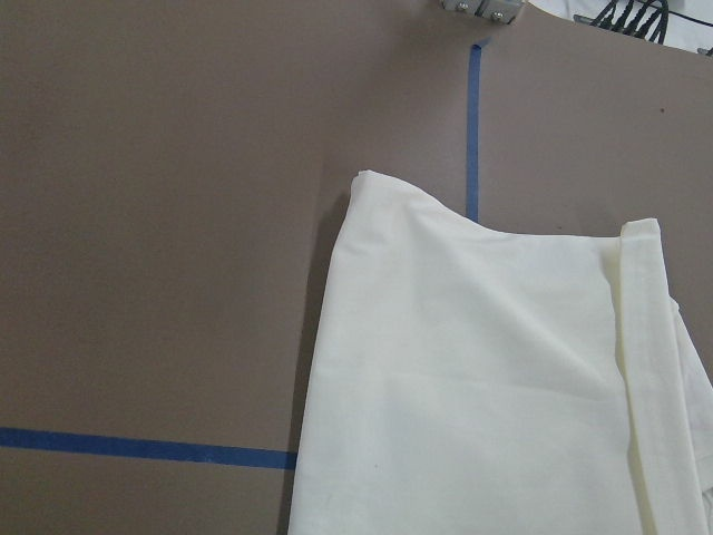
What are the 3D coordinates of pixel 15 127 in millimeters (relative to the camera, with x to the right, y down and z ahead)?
(-225, -94, 339)

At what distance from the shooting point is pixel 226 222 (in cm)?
35.0

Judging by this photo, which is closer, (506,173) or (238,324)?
(238,324)

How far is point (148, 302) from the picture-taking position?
322 millimetres

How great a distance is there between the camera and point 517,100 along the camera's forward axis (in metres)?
0.438

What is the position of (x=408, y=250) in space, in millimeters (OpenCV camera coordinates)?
(37, -15, 372)

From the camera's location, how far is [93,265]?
0.322 meters

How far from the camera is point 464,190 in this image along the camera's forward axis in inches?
15.72

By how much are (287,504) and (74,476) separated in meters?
0.119

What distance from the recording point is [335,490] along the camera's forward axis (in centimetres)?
30.4

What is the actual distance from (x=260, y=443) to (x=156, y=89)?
0.834 feet

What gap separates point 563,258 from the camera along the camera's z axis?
399 millimetres

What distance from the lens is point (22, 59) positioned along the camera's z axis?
0.354 m

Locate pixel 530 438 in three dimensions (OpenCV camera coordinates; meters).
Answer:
(0.115, 0.112, 0.344)

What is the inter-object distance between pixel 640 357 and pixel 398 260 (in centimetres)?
19.6

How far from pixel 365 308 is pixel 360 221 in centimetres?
6.0

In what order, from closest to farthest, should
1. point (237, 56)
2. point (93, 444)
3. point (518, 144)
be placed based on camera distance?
point (93, 444) < point (237, 56) < point (518, 144)

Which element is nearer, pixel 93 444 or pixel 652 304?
pixel 93 444

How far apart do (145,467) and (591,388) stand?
0.296 metres

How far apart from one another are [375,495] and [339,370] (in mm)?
77

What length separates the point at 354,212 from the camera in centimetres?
35.6

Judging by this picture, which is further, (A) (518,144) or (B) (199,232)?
(A) (518,144)

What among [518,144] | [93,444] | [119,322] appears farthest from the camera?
[518,144]
